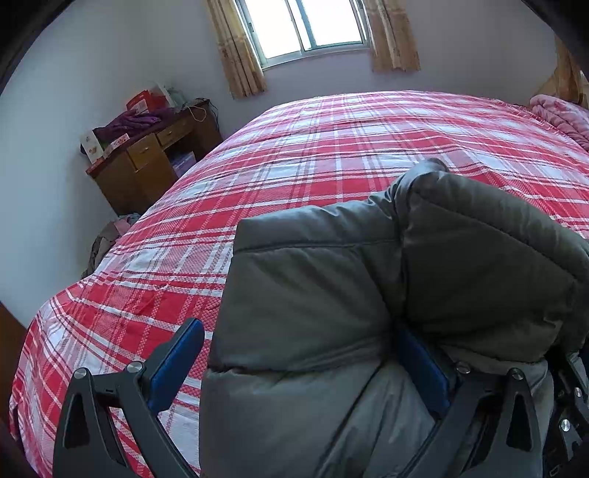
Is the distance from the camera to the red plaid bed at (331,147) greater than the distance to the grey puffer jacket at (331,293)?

Yes.

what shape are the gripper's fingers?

They are angular, jointed fingers that form a triangular outline with the blue pads.

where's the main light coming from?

Daylight is coming in through the window at the top of the photo.

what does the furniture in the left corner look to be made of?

It looks like brown wood.

